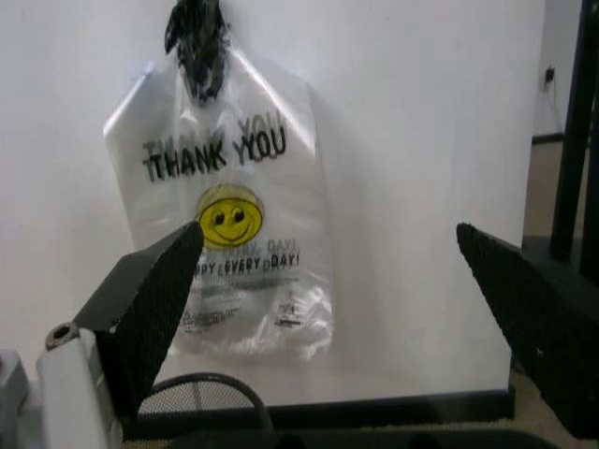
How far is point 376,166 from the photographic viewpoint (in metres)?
0.497

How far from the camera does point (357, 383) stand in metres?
0.600

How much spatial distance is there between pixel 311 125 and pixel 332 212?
0.422 feet

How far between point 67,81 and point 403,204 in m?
0.576

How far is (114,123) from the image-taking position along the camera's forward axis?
0.448 meters

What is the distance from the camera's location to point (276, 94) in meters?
0.435

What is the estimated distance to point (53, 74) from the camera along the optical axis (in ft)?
1.601

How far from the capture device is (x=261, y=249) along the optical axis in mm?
484

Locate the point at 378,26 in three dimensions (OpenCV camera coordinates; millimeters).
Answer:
(120, -222, 448)

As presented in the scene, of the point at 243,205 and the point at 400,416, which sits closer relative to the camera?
the point at 243,205

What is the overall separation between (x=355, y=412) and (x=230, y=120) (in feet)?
1.582

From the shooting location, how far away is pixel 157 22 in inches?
18.15

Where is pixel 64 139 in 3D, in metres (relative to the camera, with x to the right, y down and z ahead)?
(-0.401, -0.111, 0.513)

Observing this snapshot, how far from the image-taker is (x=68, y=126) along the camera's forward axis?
0.507 metres

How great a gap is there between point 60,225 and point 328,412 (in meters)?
0.580

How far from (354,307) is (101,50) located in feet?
1.744

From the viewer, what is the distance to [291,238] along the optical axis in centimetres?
47.0

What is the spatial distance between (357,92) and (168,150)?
1.005 ft

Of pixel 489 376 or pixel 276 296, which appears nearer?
pixel 276 296

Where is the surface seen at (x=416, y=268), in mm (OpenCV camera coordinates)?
(210, 57, 536)

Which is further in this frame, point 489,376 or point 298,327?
point 489,376
